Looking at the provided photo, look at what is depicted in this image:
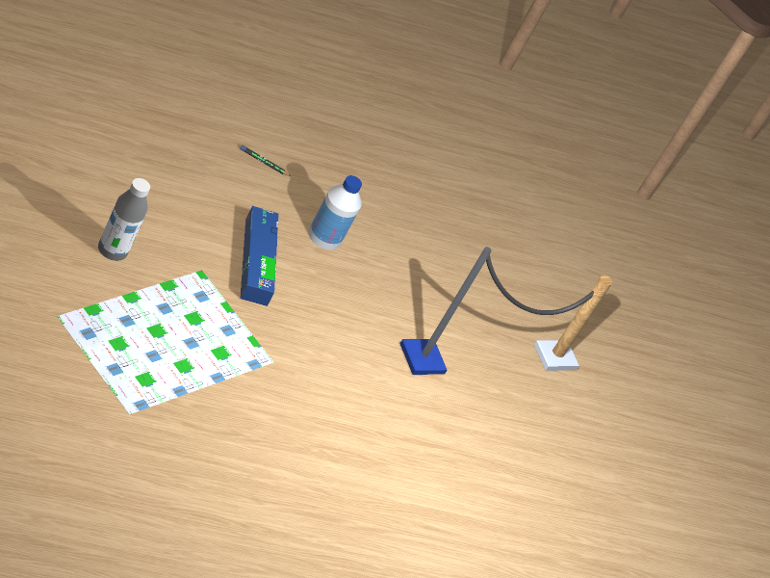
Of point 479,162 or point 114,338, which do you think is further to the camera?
point 479,162

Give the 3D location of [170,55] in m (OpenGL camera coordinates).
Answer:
(-0.386, 0.421, -4.229)

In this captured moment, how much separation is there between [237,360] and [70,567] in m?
0.54

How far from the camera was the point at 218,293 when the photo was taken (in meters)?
3.87

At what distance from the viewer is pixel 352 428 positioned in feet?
12.41

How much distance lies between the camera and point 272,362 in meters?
3.81

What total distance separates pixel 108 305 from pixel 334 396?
1.293 feet

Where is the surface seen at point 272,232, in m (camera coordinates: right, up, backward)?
(-0.189, 0.095, -3.965)

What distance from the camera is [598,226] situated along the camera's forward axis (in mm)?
4367

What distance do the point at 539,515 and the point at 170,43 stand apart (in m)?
1.12

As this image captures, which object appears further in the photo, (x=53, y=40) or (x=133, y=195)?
(x=53, y=40)

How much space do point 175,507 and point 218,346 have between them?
0.35 metres

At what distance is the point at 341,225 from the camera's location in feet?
13.13

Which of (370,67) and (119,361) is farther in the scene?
(370,67)

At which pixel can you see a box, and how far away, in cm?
(259, 256), 391.3 cm

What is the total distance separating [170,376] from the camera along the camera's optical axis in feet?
12.16

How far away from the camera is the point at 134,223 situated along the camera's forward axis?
3.77 metres

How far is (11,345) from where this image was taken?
142.69 inches
